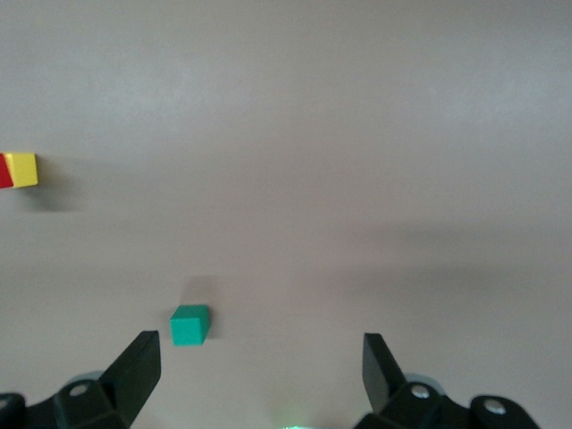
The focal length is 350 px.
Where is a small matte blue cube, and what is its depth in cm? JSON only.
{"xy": [189, 321], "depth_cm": 55.5}
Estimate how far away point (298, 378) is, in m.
0.628
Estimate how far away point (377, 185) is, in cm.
55.3
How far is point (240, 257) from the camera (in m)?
0.580
